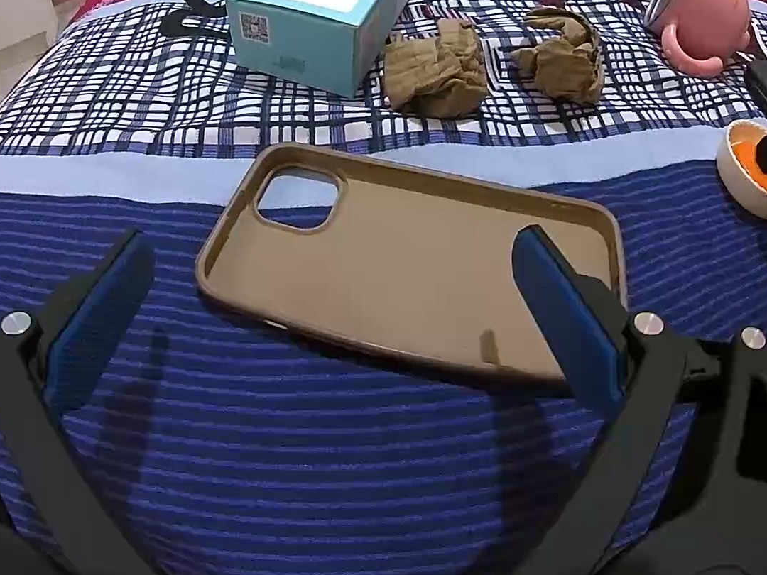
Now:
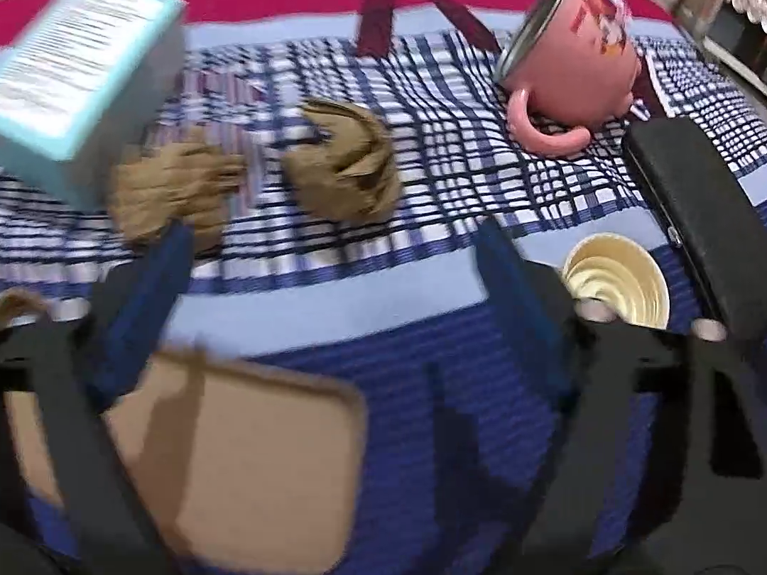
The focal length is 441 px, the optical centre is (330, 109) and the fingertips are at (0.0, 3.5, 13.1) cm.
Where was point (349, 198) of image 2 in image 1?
[582, 67]
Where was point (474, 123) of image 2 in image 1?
[641, 48]
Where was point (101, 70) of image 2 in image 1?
out of view
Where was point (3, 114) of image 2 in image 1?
out of view
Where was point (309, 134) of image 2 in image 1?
[526, 42]
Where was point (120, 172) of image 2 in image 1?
[391, 49]
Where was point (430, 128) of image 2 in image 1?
[611, 47]
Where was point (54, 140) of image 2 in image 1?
[344, 12]
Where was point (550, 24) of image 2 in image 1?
out of view
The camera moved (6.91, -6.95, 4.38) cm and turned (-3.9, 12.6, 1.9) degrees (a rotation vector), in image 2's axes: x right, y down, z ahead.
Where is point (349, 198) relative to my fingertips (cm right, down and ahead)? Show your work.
In image 1: (582, 67)
Lens distortion: large, but it mostly cancels out here
Corrected for the turn = (582, 67) rotated by (3.9, -12.6, -1.9) degrees = (466, 35)
Disparity in y = 35 - 198 = -163 px
Pixels from centre = 35 - 109 = -74 px
Depth = (focal length * move down - pixels from centre * move ahead) / disparity = (441 * (-6.95) - (-74) * 4.38) / (-163) = (-3064.95 - (-324.12)) / (-163) = -2740.83 / (-163) = 16.8 cm
Right of the camera = (x - centre x) * depth / focal length = (349 - 330) * 16.8 / 441 = 0.7 cm
Down from the camera = (y - centre y) * depth / focal length = (198 - 109) * 16.8 / 441 = 3.4 cm
Offset = (right, down, depth) - fingertips = (0.7, 3.4, 16.8) - (0.0, 3.5, 13.1) = (0.7, -0.1, 3.7) cm
Between the fingers? no
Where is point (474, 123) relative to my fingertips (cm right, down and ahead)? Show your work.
In image 1: (641, 48)
Lens distortion: too large to triangulate
Depth by eye ~ 22.1 cm
Right of the camera ~ 7.5 cm
Down from the camera ~ 0.7 cm
Offset = (right, down, depth) - fingertips = (7.5, 0.7, 22.1) - (0.0, 3.5, 13.1) = (7.5, -2.8, 9.0) cm
Between the fingers? no
